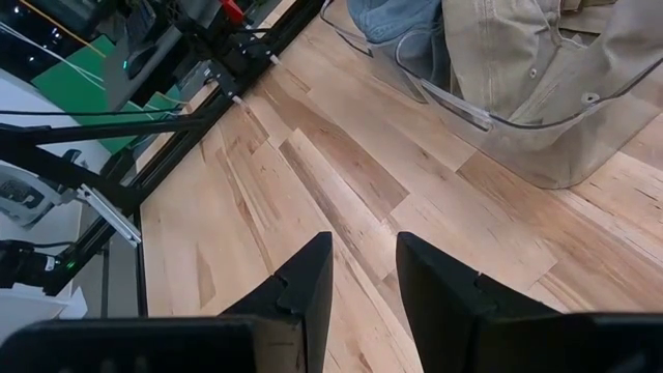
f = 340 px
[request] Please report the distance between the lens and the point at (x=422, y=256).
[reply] 85 millimetres
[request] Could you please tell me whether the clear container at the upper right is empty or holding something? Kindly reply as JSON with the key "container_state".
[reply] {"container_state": "holding something"}
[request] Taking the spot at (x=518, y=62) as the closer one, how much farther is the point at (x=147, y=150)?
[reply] 500 millimetres
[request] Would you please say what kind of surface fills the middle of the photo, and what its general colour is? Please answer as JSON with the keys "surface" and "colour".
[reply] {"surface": "wood-look planks", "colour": "light brown"}
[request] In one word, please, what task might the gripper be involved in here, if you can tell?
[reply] Unclear
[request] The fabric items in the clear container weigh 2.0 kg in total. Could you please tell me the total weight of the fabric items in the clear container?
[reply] 2.0 kg in total
